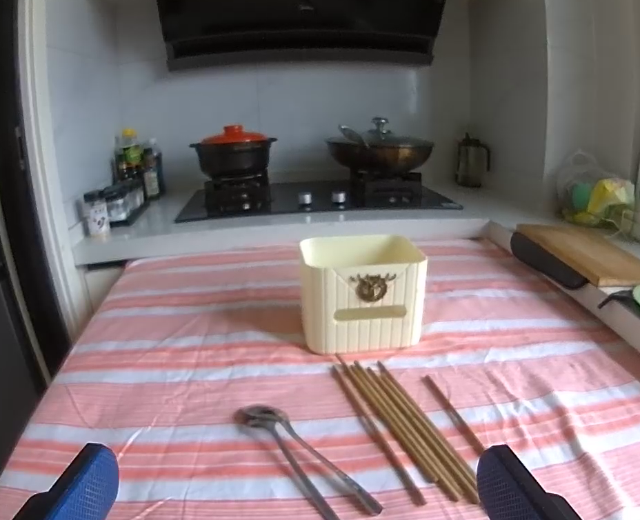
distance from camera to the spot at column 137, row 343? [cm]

The camera is 58.3 centimeters from the spot at column 137, row 343.

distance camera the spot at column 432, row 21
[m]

I'd estimate 1.218 meters.

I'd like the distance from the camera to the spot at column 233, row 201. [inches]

I'd estimate 45.3 inches.

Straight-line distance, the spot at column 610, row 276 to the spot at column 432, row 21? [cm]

Somewhere around 101.0 centimeters.

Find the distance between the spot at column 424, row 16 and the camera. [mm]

I'd estimate 1205 millimeters.

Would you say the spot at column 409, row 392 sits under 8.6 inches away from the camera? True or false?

False.

